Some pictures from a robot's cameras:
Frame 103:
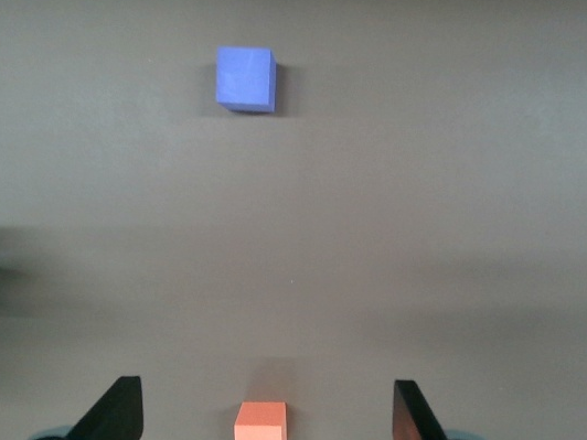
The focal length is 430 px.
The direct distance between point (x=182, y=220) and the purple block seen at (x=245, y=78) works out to 20 centimeters.
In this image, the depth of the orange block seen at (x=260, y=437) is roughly 53 centimeters.
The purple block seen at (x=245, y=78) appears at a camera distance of 47 centimeters.
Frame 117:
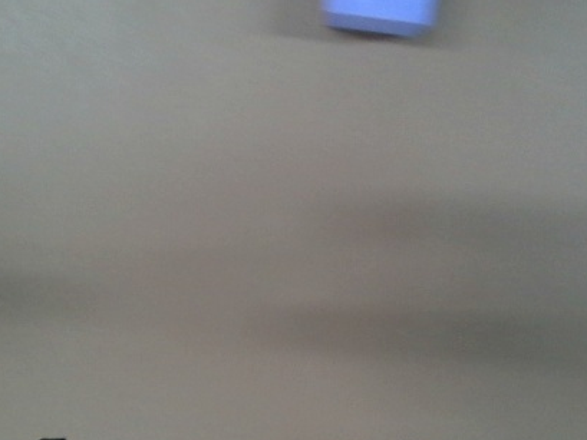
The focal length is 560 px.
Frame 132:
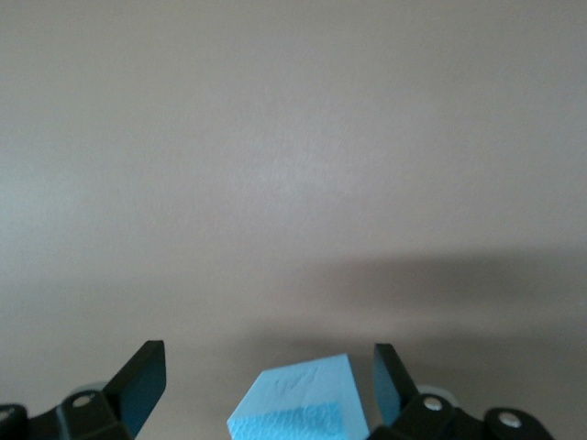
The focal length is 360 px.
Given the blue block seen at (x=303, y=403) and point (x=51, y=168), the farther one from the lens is point (x=51, y=168).
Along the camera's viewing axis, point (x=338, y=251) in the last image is 23 centimeters out.
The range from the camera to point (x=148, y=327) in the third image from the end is 58 centimeters.
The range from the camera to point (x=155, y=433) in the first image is 60 centimeters.
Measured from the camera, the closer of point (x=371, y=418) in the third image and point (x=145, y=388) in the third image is point (x=145, y=388) in the third image.
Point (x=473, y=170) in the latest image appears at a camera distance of 21 centimeters.
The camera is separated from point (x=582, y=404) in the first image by 55 centimeters.
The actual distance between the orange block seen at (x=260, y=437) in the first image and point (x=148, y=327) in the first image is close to 21 centimeters.
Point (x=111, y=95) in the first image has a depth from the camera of 55 centimeters.
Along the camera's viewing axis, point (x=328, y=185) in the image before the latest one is 41 centimeters out.
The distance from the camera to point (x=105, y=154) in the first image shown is 56 centimeters.
